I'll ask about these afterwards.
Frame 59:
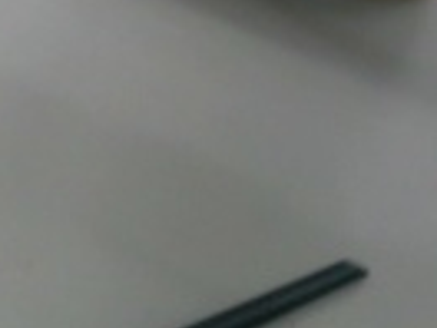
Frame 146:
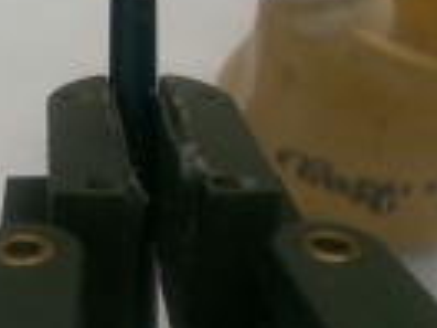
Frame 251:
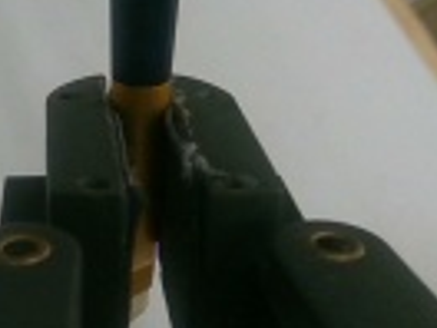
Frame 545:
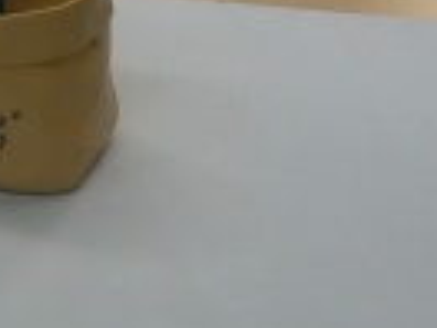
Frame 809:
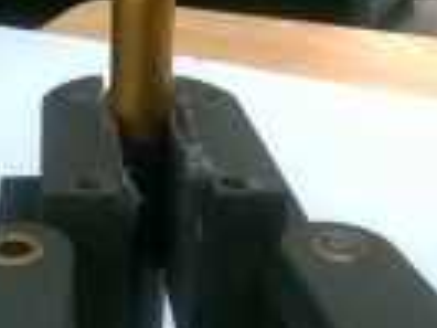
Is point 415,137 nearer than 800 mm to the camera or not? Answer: yes
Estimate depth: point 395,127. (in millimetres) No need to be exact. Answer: 366
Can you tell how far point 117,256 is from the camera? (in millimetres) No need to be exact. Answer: 81
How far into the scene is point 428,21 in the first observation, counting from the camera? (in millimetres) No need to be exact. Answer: 189
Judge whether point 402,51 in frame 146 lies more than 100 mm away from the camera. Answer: yes
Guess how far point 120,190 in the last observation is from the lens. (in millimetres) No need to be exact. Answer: 81
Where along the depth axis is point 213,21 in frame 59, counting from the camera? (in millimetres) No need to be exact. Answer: 180
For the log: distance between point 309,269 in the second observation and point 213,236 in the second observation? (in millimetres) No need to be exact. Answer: 11
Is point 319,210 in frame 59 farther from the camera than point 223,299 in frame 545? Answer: no
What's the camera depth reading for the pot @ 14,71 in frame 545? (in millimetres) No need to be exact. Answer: 242
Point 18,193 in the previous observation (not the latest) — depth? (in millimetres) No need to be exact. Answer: 275
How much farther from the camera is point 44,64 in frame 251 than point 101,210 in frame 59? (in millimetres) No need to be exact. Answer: 28
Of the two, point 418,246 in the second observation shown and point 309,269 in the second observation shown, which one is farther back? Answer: point 418,246 in the second observation shown
